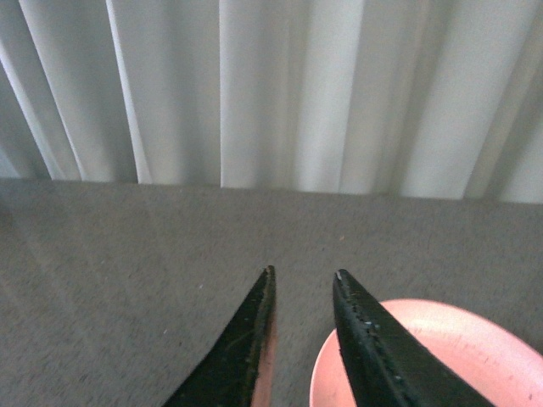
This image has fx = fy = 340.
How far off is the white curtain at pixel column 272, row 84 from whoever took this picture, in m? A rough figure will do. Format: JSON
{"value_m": 0.51}
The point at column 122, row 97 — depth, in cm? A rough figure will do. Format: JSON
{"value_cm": 55}
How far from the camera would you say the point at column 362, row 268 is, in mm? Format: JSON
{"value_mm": 442}
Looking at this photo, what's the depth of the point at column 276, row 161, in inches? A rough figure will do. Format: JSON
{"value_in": 24}
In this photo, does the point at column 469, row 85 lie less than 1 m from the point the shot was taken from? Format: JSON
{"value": true}
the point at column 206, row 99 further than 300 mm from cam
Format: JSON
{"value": true}
